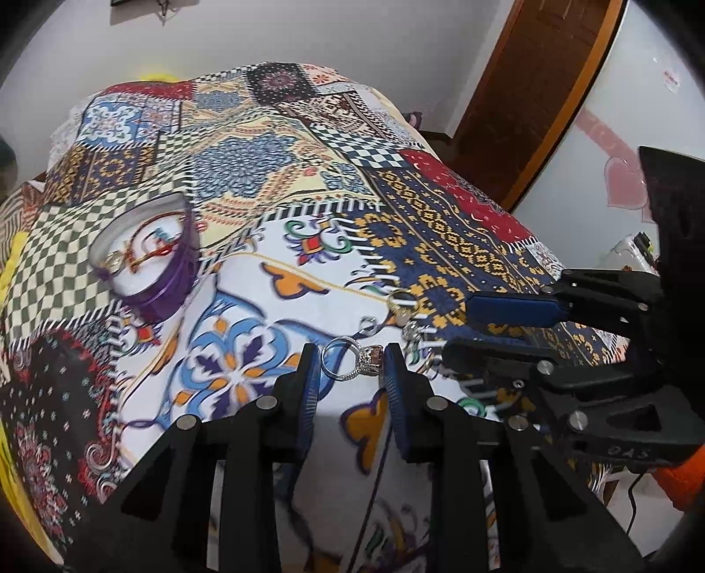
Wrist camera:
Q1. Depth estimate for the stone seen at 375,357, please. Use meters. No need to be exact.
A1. 0.13 m

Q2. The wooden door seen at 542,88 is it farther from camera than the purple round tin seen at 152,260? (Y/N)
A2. Y

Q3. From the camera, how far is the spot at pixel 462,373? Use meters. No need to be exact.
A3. 0.12 m

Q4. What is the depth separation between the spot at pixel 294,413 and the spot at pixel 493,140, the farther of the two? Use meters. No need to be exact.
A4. 1.44 m

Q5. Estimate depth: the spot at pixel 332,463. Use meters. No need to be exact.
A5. 0.09 m

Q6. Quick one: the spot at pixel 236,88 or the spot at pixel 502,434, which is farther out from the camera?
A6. the spot at pixel 236,88

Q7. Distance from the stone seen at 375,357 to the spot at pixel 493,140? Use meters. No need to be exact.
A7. 1.99 m

